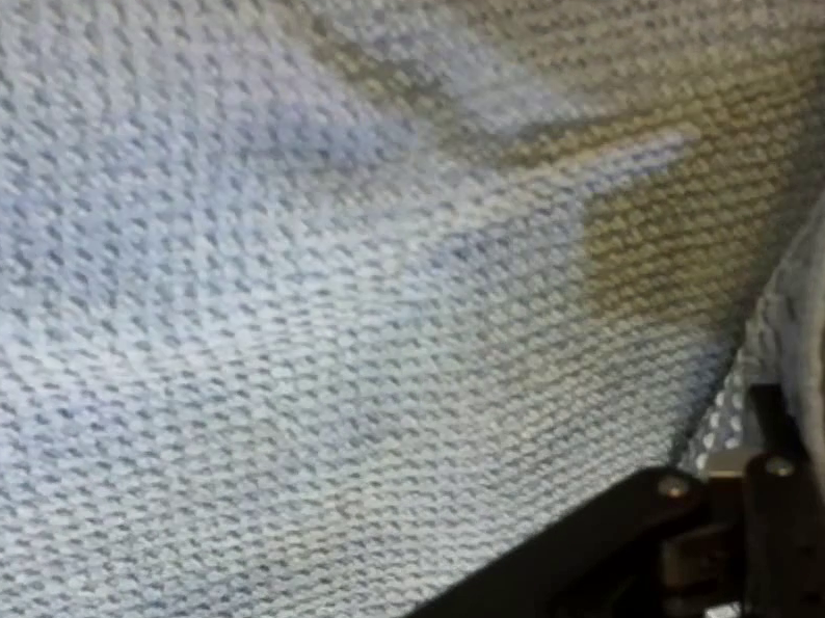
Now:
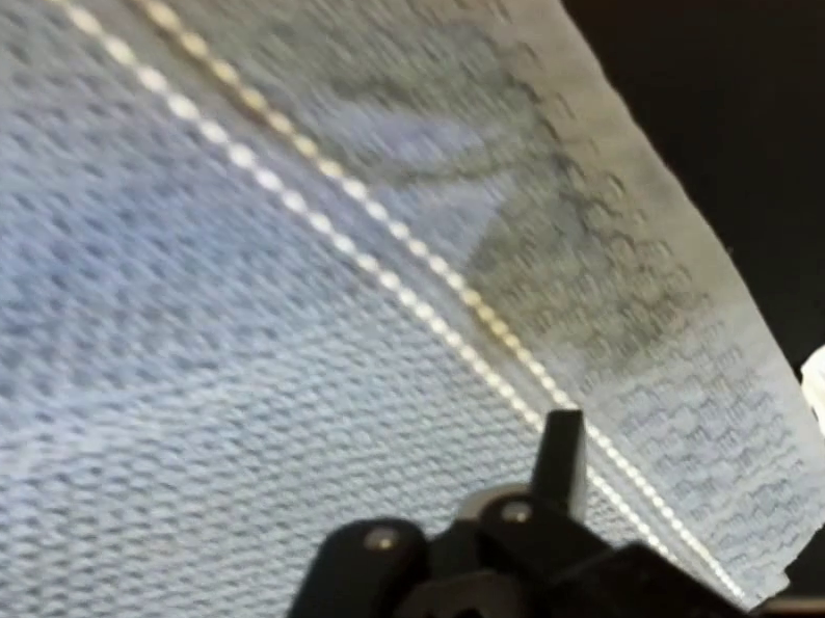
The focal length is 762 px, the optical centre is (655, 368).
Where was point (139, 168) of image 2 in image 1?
out of view
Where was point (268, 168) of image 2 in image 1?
out of view
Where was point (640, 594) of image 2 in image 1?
on the gripper
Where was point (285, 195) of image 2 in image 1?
out of view
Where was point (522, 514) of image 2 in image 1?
on the gripper
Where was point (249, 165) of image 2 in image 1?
out of view
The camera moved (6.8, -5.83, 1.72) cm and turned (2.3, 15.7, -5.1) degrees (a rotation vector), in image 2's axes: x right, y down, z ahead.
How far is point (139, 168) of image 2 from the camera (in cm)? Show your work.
In image 1: out of view, so can't triangulate
Depth ≈ 12.9 cm
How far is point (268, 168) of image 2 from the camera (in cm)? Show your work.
In image 1: out of view, so can't triangulate
Depth ≈ 13.9 cm
